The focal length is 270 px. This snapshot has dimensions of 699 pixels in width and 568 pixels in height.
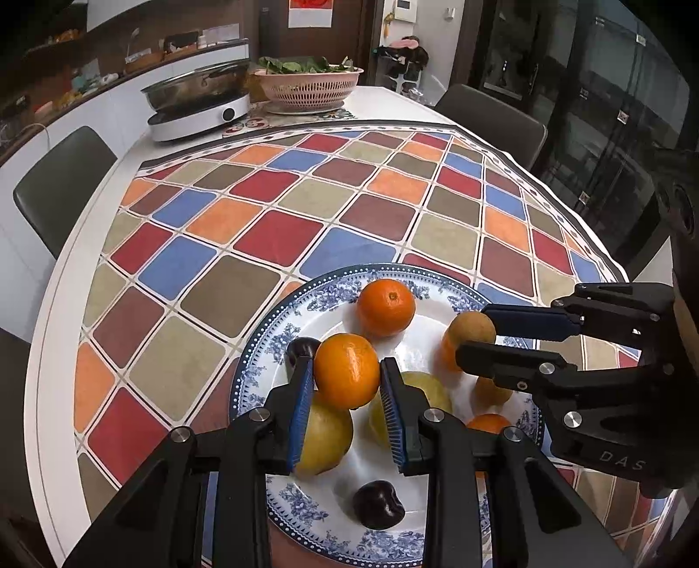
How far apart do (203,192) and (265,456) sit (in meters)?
0.33

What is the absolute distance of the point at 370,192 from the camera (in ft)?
0.99

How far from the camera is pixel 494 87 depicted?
1.32 meters

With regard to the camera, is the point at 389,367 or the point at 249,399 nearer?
the point at 389,367

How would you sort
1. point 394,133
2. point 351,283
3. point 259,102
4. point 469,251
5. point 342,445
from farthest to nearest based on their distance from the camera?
point 259,102 > point 394,133 > point 469,251 > point 351,283 > point 342,445

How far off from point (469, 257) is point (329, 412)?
8.19 inches

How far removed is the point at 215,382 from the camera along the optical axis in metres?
0.16

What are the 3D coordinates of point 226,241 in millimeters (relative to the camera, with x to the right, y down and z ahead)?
(-118, -55, 241)

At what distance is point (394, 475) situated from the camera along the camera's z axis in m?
0.13

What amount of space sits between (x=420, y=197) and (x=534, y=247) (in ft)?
0.52

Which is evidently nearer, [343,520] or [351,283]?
[343,520]

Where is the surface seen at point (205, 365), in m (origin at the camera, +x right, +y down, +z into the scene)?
(-0.101, 0.049, 0.169)

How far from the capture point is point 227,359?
0.17 metres

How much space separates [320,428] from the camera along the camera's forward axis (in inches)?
4.47

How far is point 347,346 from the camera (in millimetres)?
113

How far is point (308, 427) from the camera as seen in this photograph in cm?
11.2

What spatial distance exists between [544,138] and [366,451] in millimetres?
716
